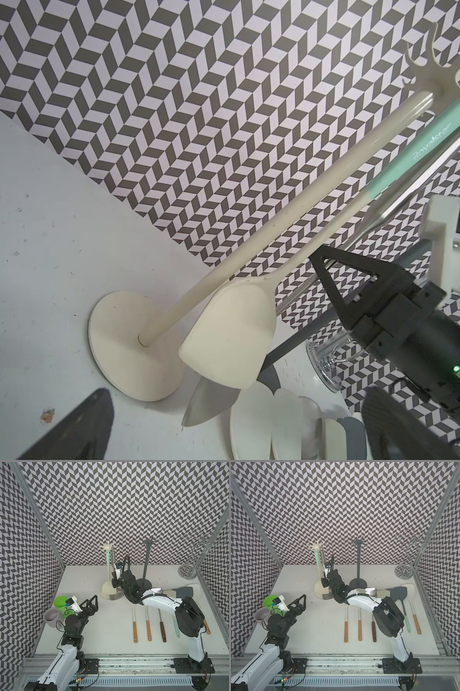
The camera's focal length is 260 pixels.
What is the fingertip distance to the mint handle at 420,148? (Unit: meters) A rough figure will do. Leave out the unit.
Answer:
0.22
